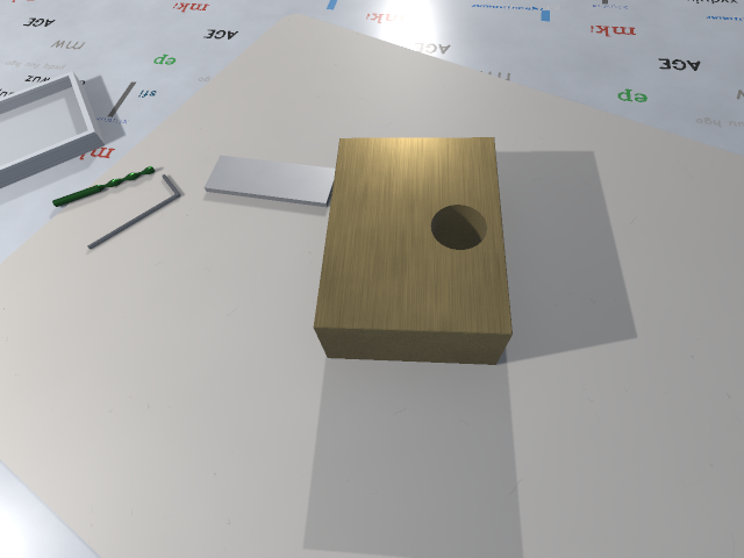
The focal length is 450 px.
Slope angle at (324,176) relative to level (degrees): 0
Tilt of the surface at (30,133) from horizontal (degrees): 0
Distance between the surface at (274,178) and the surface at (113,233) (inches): 5
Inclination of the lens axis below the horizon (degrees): 61
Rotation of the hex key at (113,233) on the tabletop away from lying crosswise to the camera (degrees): 39
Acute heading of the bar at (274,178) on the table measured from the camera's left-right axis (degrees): 12
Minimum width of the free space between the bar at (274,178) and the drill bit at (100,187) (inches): 2
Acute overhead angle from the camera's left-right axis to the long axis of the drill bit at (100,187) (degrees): 24
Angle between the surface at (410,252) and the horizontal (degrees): 0
